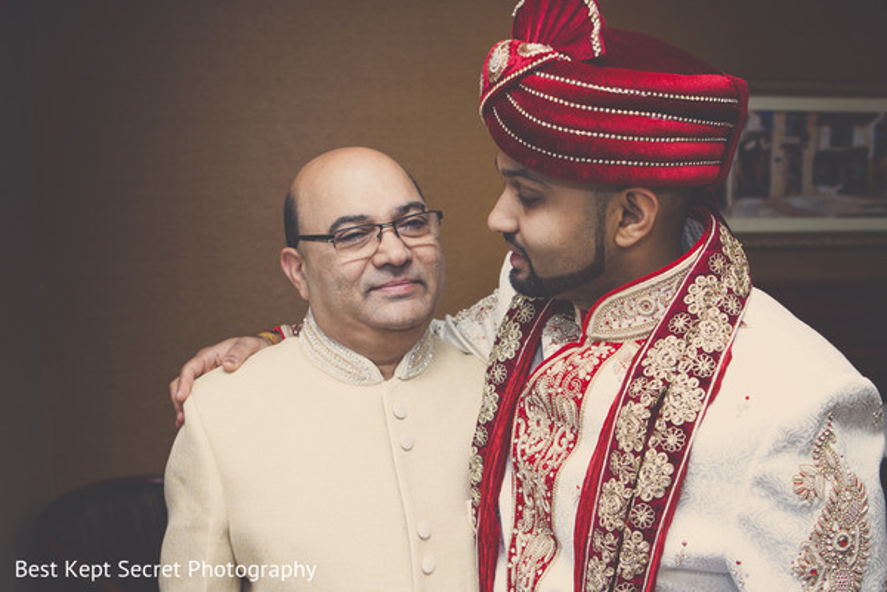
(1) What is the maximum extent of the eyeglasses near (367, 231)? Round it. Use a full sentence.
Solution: The real-world length of the eyeglasses near (367, 231) comes to approximately 14 centimeters.
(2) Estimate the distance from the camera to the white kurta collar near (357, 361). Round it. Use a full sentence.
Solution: The white kurta collar near (357, 361) is at a depth of 111 centimeters.
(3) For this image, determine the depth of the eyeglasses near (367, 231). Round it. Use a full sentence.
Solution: The photo places the eyeglasses near (367, 231) at a depth of 108 centimeters.
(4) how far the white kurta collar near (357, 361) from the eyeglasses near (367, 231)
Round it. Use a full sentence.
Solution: The distance from the white kurta collar near (357, 361) to the eyeglasses near (367, 231) is 13 centimeters.
